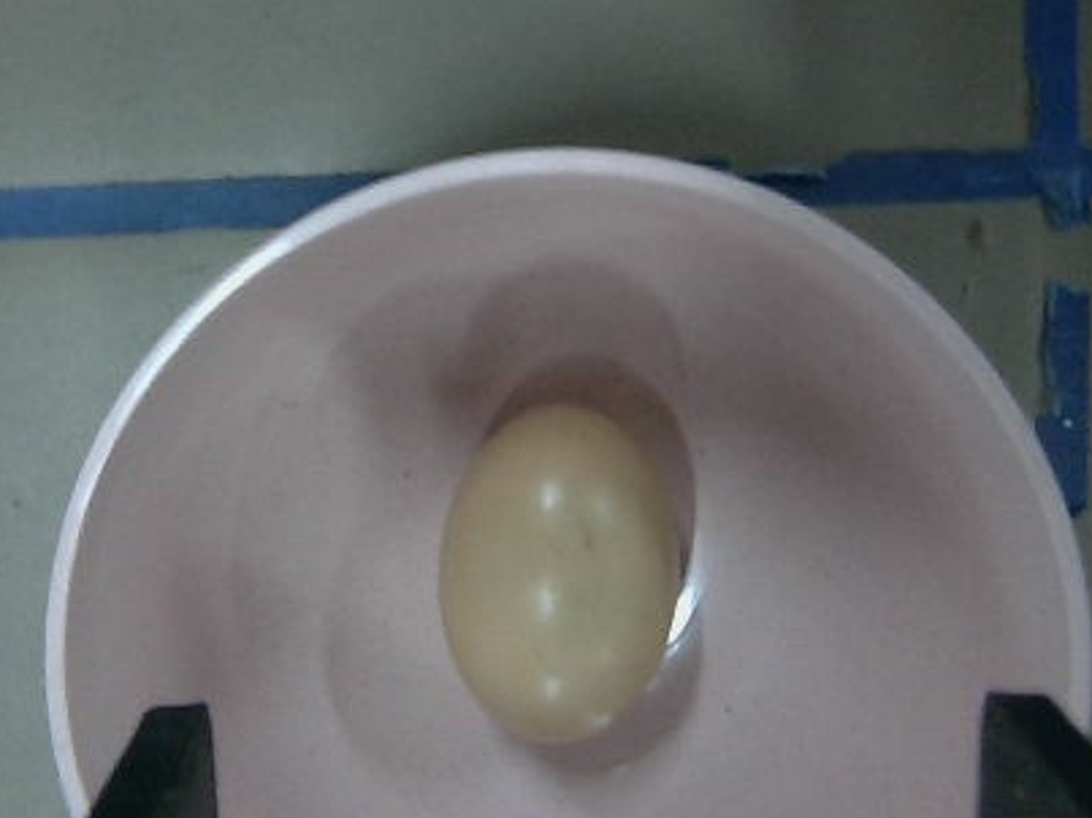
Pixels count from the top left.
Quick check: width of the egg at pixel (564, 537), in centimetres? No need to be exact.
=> 4 cm
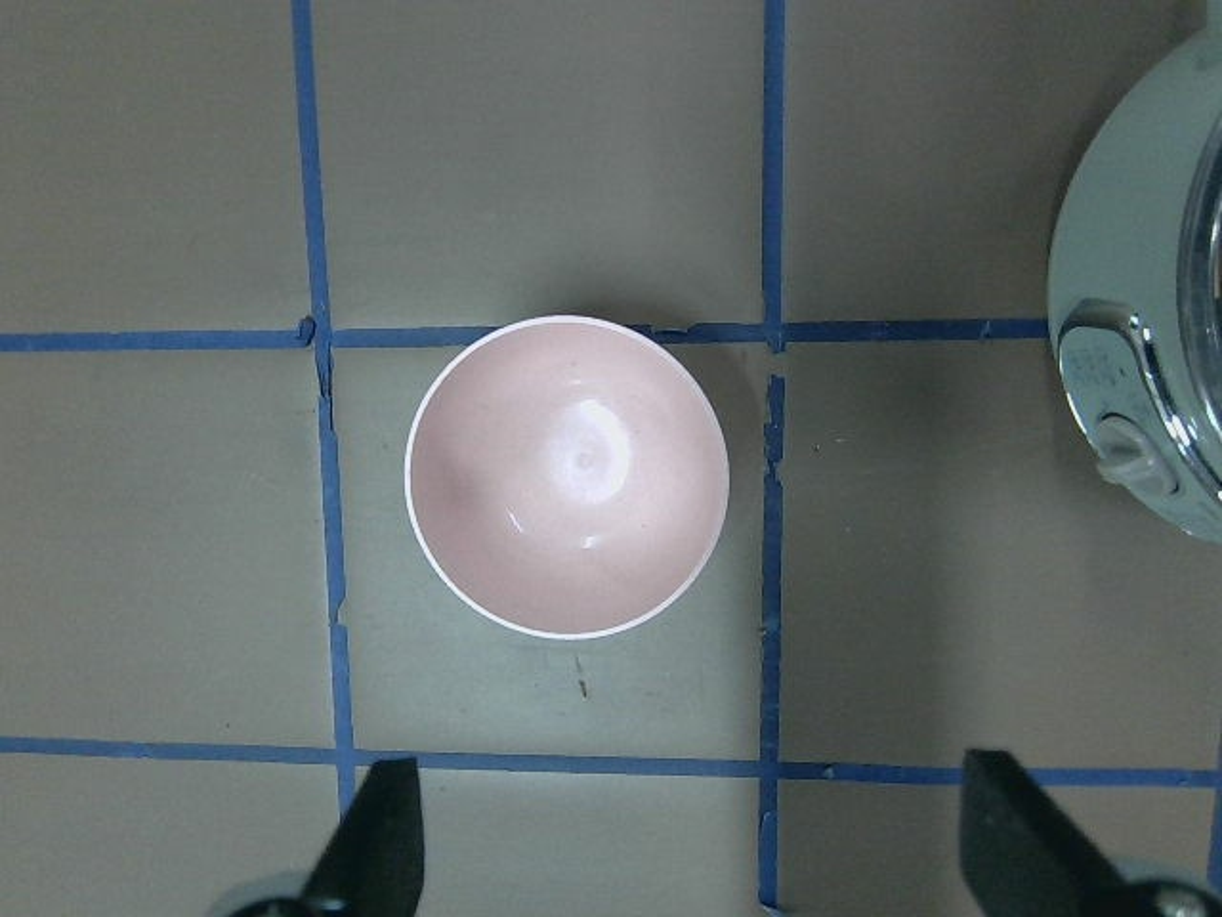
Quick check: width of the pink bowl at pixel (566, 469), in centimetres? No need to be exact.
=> 15 cm
